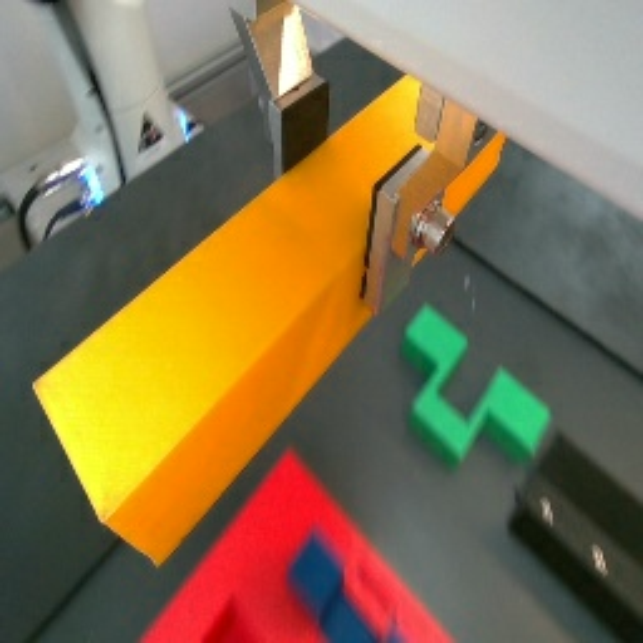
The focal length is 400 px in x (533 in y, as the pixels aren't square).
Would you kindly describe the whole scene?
A metal gripper holds a long yellow-orange block above a dark grey work surface. Below it are a green notched piece, a red board with a blue piece on it, and a black object with shiny screws or bolts. Part of a white robot arm or similar machine with glowing blue lights is visible in the background.
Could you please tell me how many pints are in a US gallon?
Eight pints
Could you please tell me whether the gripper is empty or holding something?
Holding something
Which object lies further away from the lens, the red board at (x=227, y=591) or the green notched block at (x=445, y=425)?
The green notched block
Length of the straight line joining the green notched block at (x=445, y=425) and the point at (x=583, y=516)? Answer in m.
0.148 m
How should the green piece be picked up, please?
Grip one of its raised ends from opposite sides.
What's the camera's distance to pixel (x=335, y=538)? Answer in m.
0.331 m
